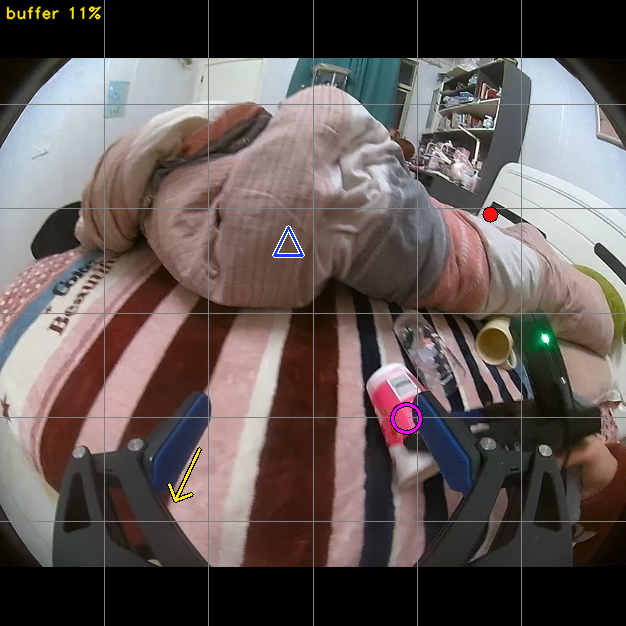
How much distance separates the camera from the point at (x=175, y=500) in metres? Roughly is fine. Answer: Roughly 0.15m
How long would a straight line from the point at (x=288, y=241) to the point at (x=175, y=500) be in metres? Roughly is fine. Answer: Roughly 0.30m
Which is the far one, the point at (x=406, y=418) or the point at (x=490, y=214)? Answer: The point at (x=490, y=214)
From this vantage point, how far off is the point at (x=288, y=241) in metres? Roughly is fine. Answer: Roughly 0.27m
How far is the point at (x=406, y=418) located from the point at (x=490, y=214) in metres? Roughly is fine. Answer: Roughly 1.56m
